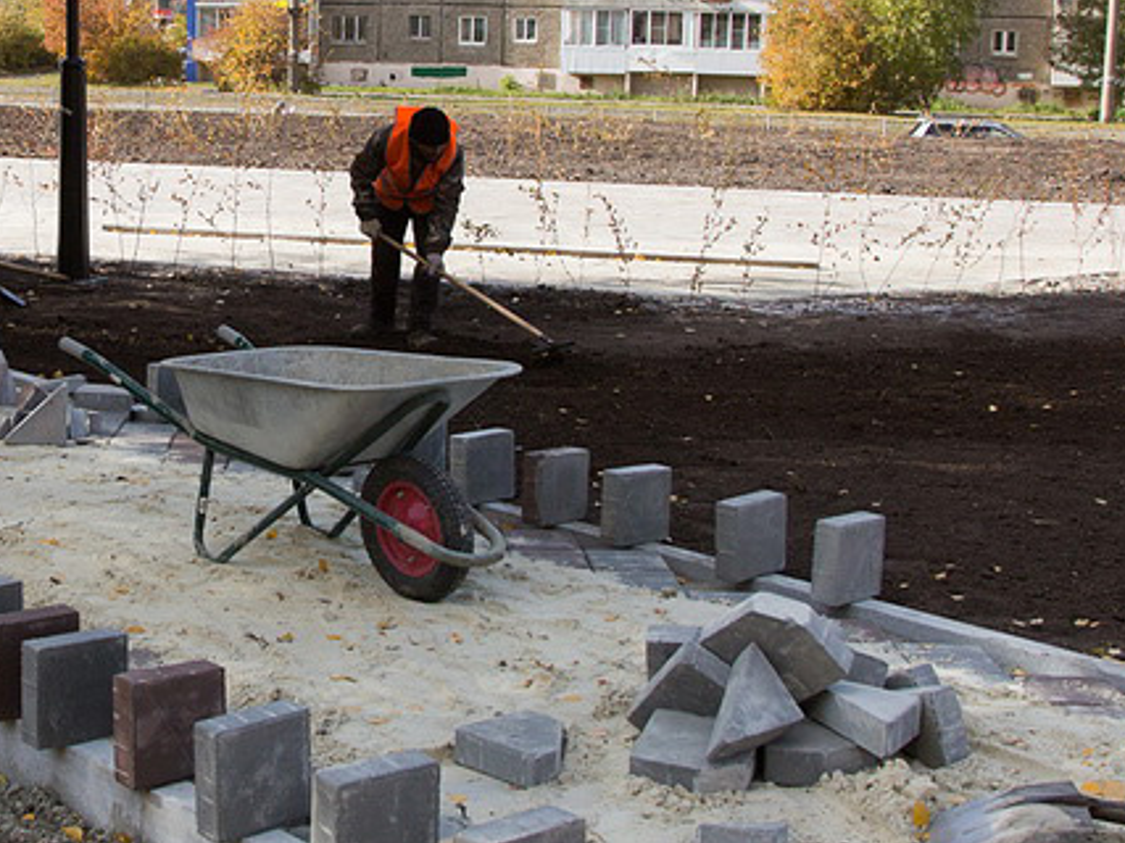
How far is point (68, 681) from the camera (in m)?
3.814
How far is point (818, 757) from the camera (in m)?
3.691
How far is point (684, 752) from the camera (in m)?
3.707
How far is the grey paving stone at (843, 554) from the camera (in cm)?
493.4
